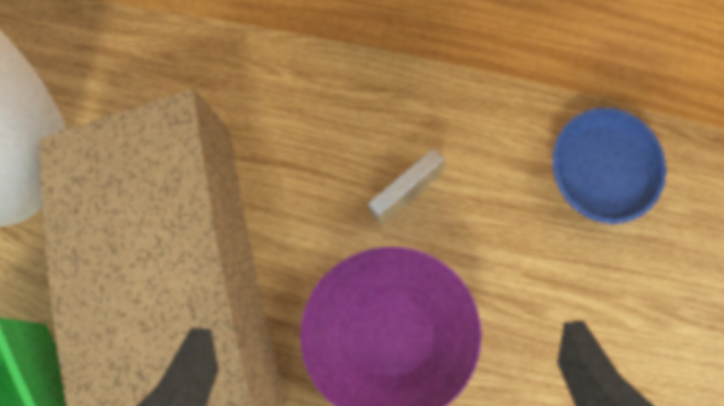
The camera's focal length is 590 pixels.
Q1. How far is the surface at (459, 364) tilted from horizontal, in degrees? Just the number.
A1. 54

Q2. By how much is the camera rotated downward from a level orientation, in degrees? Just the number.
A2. 75

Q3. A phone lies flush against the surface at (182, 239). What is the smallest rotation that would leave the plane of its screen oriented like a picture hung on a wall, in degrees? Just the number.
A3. 90

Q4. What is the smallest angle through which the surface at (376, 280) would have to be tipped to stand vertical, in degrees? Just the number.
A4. 41

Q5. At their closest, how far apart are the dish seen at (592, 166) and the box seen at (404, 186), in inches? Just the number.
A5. 3.2

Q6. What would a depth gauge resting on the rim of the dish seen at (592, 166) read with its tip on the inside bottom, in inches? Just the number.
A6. 0.6

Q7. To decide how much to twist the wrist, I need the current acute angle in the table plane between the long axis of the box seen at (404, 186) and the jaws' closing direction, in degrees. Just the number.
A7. 40

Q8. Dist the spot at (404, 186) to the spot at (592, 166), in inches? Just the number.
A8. 5.8

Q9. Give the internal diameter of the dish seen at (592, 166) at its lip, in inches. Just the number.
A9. 3.3

